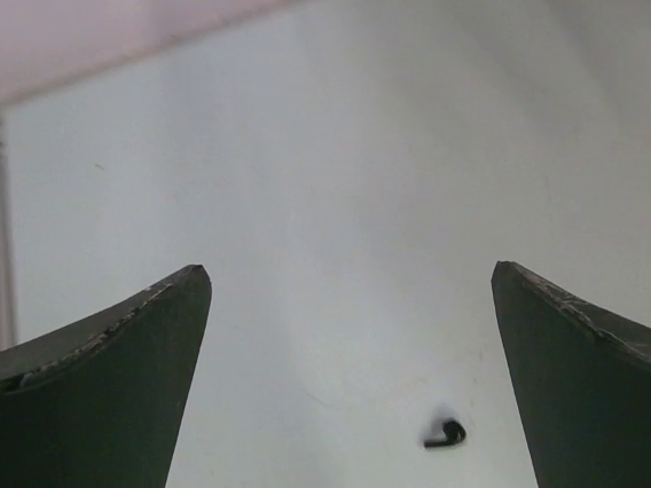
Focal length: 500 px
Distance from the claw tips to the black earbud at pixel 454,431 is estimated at 257 mm.
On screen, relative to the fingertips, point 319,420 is lower.
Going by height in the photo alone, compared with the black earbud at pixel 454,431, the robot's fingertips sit higher.
